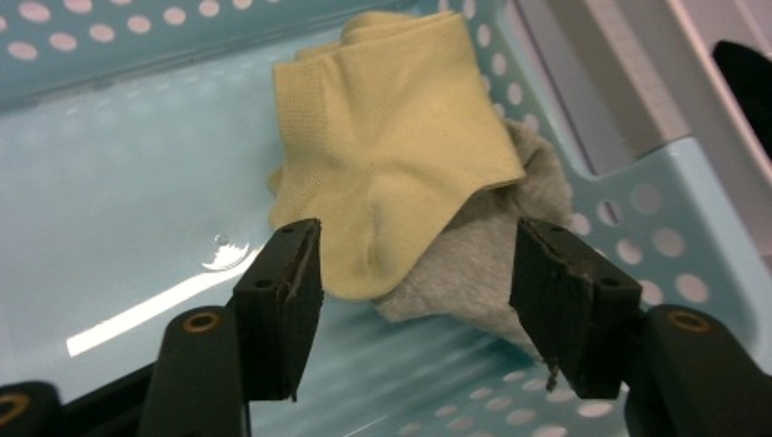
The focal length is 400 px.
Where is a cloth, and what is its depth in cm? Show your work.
Location: (396, 139)
Endpoints: (275, 194), (490, 108)
Apparent size = sqrt((490 - 275)^2 + (194 - 108)^2) = 232 px
Physical size: about 9.2 cm
Depth = focal length * physical size / apparent size = 400 * 9.2 / 232 = 15.9 cm
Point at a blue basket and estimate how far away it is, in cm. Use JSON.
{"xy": [141, 148], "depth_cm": 17.6}
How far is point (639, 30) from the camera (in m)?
0.126
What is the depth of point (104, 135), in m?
0.175
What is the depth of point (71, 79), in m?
0.176
